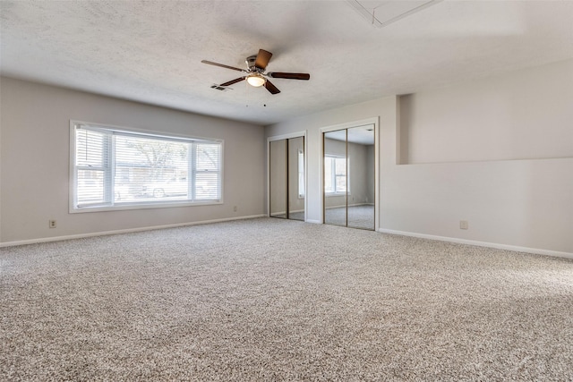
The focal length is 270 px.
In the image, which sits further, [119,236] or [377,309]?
[119,236]

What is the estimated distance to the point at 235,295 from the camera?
7.18ft

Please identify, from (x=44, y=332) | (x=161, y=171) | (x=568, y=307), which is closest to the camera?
(x=44, y=332)

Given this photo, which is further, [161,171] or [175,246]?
[161,171]

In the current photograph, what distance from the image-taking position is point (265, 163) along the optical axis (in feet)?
23.6

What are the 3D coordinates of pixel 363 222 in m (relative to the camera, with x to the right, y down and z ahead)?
(1.52, 0.62, 5.40)

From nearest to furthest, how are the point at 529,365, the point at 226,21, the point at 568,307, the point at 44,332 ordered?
the point at 529,365 → the point at 44,332 → the point at 568,307 → the point at 226,21

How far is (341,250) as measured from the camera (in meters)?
3.61

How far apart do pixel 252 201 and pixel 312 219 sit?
1.74m

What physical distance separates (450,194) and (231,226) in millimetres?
3970

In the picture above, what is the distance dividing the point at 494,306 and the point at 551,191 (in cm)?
240

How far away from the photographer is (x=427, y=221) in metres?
4.43

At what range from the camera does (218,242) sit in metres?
4.11

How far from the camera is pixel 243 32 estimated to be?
107 inches

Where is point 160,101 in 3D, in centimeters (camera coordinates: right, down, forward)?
(-232, -165, 500)

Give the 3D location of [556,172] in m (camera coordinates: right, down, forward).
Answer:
(3.32, -0.23, 3.34)

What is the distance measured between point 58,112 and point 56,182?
110cm

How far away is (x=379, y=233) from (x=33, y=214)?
5.49m

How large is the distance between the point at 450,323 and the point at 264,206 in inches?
227

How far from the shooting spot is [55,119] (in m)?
4.25

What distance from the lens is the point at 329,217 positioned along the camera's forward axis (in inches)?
234

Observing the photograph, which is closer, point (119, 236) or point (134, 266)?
point (134, 266)

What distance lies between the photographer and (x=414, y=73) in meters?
3.79
